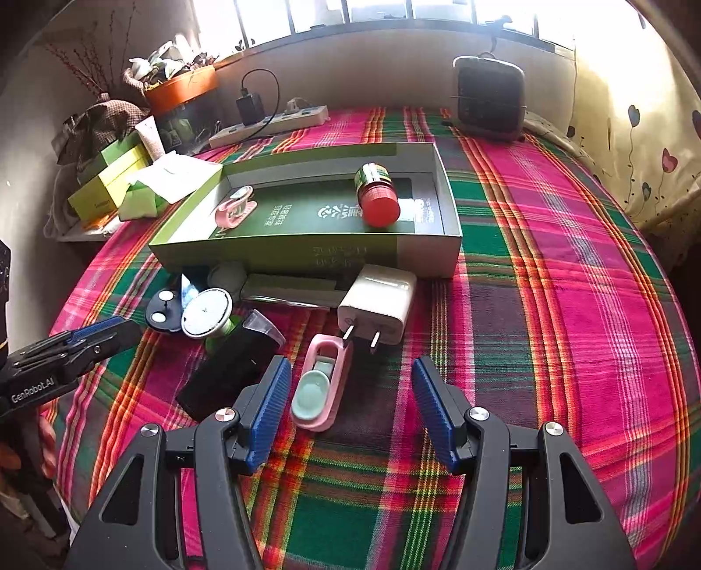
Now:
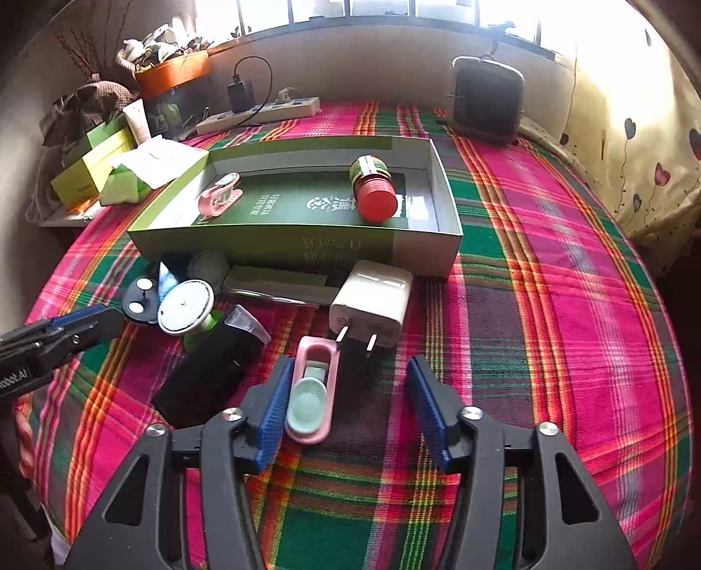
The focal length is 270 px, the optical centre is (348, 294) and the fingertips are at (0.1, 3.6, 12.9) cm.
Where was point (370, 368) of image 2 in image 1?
[376, 365]
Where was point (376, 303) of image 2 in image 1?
[379, 303]
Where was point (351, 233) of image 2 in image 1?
[357, 240]
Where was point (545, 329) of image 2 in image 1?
[550, 323]
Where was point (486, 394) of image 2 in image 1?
[490, 388]
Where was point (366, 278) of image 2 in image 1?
[371, 281]
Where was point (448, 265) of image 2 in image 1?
[452, 265]
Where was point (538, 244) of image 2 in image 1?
[542, 239]
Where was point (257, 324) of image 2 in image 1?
[272, 326]
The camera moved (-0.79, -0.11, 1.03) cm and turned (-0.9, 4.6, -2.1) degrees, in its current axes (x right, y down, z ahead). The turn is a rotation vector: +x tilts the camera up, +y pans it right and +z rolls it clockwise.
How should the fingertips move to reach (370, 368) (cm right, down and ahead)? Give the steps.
Match in image 1: (376, 365)
Lens distortion: small
Without the rotation = (376, 365) rotated by (0.9, -4.6, 2.1) degrees = (352, 361)
Disparity in x = 352 - 370 = -18 px
Pixels from centre = 352 - 348 = 4 px
Depth = (focal length * move right - pixels from centre * move ahead) / disparity = (270 * (-0.79) - 4 * 1.03) / (-18) = (-213.3 - 4.12) / (-18) = -217.42 / (-18) = 12.1 cm
Right of the camera = (x - centre x) * depth / focal length = (370 - 348) * 12.1 / 270 = 1.0 cm
Down from the camera = (y - centre y) * depth / focal length = (368 - 294) * 12.1 / 270 = 3.3 cm
From the fingertips = (right, down, depth) - fingertips = (1.0, 3.3, 12.1) - (0.1, 3.6, 12.9) = (0.9, -0.3, -0.8) cm
Between the fingers? yes
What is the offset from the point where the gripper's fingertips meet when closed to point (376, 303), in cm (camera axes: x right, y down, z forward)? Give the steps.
Match in image 1: (379, 303)
Lens distortion: small
Without the rotation = (379, 303) rotated by (0.9, -4.6, 2.1) degrees = (357, 299)
Disparity in x = 357 - 376 = -19 px
Pixels from centre = 357 - 348 = 9 px
Depth = (focal length * move right - pixels from centre * move ahead) / disparity = (270 * (-0.79) - 9 * 1.03) / (-19) = (-213.3 - 9.27) / (-19) = -222.57 / (-19) = 11.7 cm
Right of the camera = (x - centre x) * depth / focal length = (376 - 348) * 11.7 / 270 = 1.2 cm
Down from the camera = (y - centre y) * depth / focal length = (303 - 294) * 11.7 / 270 = 0.4 cm
From the fingertips = (right, down, depth) - fingertips = (1.2, 0.4, 11.7) - (0.1, 3.6, 12.9) = (1.1, -3.2, -1.2) cm
Between the fingers? no
